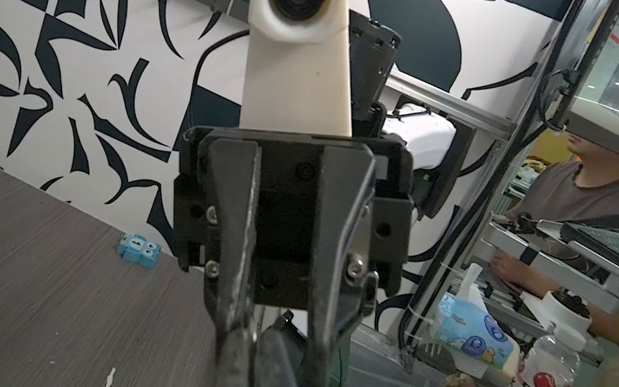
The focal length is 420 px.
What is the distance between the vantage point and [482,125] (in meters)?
0.75

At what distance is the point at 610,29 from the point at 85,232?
83.6 centimetres

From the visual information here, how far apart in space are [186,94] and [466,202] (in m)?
0.55

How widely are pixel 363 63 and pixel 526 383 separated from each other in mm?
736

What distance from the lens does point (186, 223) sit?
18.0 centimetres

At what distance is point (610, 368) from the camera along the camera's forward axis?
1.38 meters

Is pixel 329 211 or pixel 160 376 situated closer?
pixel 329 211

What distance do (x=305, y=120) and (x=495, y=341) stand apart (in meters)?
0.79

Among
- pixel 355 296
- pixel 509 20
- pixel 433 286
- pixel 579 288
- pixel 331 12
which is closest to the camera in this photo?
pixel 331 12

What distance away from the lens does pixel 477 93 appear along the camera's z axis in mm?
751

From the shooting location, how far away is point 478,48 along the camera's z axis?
0.73m

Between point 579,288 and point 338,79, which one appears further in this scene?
point 579,288

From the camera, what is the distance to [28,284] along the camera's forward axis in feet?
1.85

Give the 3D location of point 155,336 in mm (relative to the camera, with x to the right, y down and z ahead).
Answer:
(-224, 188, 611)

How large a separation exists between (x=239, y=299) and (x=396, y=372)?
0.77 metres

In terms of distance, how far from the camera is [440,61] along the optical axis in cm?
73.4

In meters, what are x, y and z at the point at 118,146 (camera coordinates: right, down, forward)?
(-0.384, -0.089, 0.789)

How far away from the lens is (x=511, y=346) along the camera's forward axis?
867mm

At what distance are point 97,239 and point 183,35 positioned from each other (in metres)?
0.38

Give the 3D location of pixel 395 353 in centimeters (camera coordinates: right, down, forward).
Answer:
(15.0, 26.8, 86.1)

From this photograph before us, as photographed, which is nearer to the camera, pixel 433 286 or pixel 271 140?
pixel 271 140

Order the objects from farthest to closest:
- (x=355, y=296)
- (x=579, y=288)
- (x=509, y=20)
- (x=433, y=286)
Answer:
(x=433, y=286) → (x=579, y=288) → (x=509, y=20) → (x=355, y=296)

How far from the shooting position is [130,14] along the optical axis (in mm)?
704
